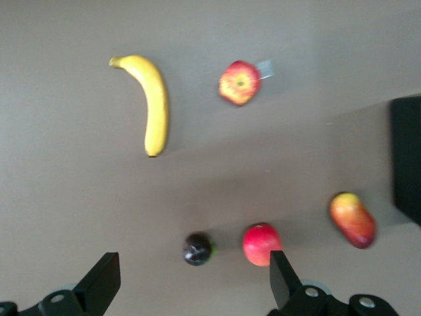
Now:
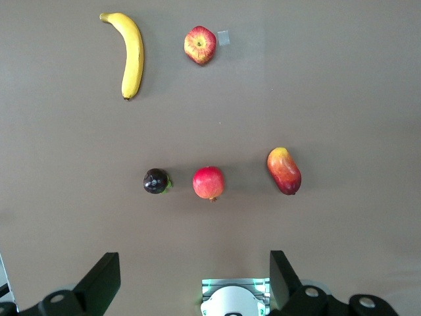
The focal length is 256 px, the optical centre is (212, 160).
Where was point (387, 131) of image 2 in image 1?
out of view
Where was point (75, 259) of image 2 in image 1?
out of view
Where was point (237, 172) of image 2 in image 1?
[293, 226]
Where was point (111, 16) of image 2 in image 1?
[124, 61]
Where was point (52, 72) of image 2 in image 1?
[59, 134]
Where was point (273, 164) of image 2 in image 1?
[341, 216]
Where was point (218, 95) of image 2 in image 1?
[263, 139]
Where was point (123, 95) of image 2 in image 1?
[148, 153]
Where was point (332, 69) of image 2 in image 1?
[404, 91]
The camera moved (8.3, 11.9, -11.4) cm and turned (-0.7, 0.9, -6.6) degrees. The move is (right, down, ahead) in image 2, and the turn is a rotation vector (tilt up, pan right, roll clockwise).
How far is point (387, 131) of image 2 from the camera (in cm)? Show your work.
Match in image 1: out of view, so can't triangulate
Estimated depth ≈ 61.4 cm
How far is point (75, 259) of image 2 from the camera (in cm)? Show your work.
Match in image 1: out of view, so can't triangulate
Estimated depth ≈ 73.9 cm
